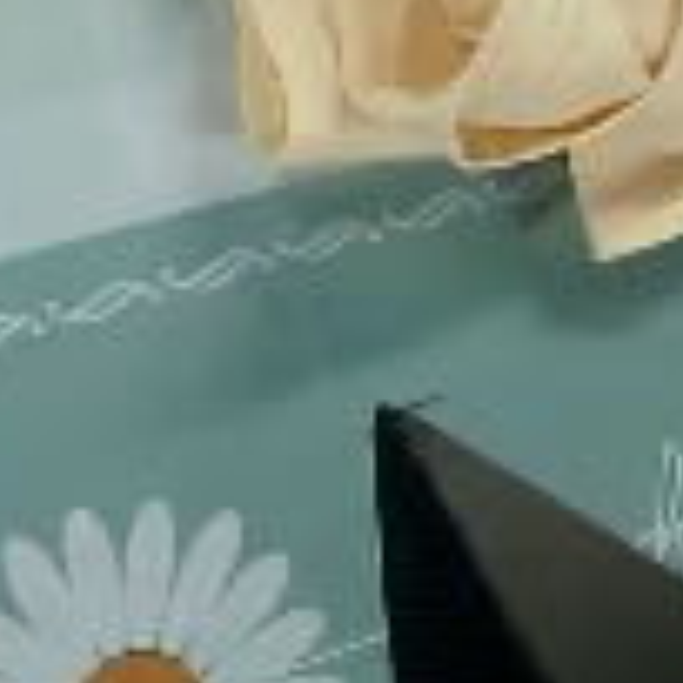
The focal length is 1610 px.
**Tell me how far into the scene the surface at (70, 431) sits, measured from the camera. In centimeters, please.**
43.0 centimeters

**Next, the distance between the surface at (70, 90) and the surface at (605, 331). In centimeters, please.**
17.8 centimeters

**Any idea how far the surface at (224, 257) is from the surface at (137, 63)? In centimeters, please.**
5.9 centimeters

